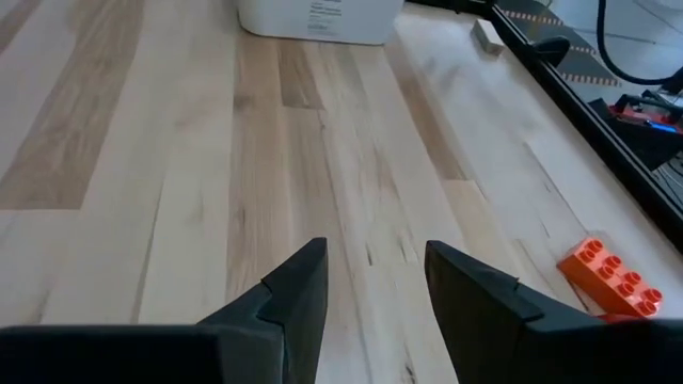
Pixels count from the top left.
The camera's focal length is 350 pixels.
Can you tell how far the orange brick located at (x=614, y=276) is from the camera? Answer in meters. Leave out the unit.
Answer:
0.257
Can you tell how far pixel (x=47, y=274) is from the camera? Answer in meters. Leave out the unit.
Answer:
0.184
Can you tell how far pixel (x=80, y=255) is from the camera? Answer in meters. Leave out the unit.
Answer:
0.194
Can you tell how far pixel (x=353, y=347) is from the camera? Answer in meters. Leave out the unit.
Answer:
0.199
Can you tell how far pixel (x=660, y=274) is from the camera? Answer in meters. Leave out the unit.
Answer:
0.299
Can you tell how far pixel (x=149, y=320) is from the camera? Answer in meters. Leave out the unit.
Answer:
0.182
